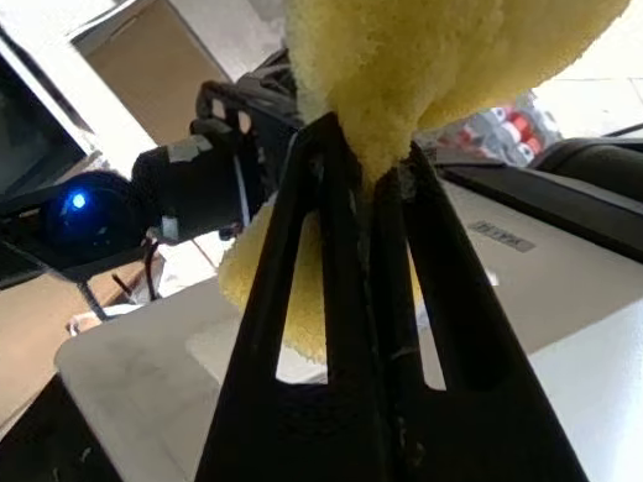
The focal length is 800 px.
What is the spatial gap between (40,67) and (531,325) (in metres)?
1.309

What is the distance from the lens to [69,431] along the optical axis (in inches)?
13.02

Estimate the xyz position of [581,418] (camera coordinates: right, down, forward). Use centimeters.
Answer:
(11.7, 7.9, 37.3)

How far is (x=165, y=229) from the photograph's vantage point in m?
0.654

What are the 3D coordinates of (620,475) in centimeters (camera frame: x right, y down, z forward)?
(14.7, 11.4, 40.9)

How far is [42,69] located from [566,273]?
4.226 feet

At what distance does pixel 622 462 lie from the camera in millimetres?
405

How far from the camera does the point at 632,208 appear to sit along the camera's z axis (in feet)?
1.459

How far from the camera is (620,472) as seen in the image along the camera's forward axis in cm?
40.8

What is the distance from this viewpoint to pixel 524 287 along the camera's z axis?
0.382 meters

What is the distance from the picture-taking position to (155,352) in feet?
1.177

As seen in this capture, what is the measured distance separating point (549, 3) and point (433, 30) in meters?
0.019

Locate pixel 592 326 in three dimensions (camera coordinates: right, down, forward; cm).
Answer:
(11.7, 3.6, 35.5)

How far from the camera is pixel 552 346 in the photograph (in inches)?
13.59

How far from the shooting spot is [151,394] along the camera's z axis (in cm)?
33.4

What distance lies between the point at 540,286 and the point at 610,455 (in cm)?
9.1

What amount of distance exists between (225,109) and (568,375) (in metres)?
0.432

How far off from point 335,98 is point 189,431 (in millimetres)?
216
